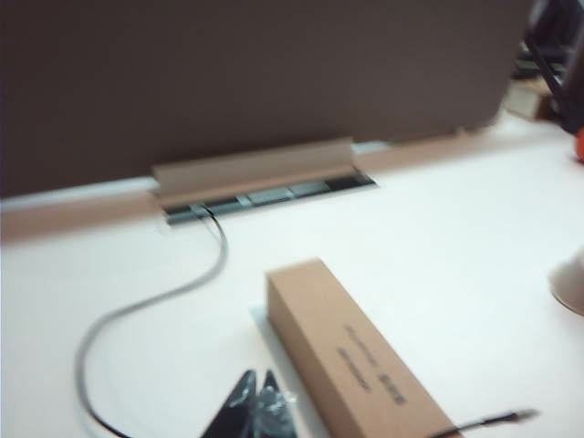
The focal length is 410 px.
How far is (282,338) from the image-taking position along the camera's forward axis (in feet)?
1.45

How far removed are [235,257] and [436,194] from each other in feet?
1.29

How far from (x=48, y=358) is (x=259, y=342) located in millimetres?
214

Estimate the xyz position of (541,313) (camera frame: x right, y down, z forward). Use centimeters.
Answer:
(29.2, 11.3, 50.3)

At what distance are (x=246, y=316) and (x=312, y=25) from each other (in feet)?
1.60

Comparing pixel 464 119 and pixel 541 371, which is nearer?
pixel 541 371

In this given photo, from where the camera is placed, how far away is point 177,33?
61.6 cm

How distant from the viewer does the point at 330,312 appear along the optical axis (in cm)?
40.1

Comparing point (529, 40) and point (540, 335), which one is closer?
point (540, 335)

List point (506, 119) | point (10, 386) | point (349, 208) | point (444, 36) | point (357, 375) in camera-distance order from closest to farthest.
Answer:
point (357, 375) < point (10, 386) < point (349, 208) < point (444, 36) < point (506, 119)

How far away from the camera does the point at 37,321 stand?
467 mm

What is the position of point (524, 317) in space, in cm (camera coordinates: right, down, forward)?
(26.8, 11.6, 49.7)

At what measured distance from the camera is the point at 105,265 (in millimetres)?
555

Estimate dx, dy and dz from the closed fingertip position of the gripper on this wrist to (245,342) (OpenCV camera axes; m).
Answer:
(-0.050, 0.095, 0.356)

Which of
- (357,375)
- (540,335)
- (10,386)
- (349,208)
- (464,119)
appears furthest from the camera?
(464,119)

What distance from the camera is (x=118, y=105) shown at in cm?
64.1

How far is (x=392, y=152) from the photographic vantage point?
0.91 m

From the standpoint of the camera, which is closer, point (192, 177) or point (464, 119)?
point (192, 177)

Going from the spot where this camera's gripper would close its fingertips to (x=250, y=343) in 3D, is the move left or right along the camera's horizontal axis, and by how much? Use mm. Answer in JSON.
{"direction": "left", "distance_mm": 44}

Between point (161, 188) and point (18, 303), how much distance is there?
0.28 metres

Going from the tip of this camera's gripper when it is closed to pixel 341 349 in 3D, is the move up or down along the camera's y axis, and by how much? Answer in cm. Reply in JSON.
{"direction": "down", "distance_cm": 7.6}

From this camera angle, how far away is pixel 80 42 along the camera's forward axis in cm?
57.5

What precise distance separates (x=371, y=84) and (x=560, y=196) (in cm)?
40.4

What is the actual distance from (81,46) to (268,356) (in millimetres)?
492

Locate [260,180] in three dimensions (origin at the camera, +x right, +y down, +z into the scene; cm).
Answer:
(-7.4, -7.5, 77.7)

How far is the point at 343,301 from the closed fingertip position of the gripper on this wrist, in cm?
32.7

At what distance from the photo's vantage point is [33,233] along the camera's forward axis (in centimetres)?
61.3
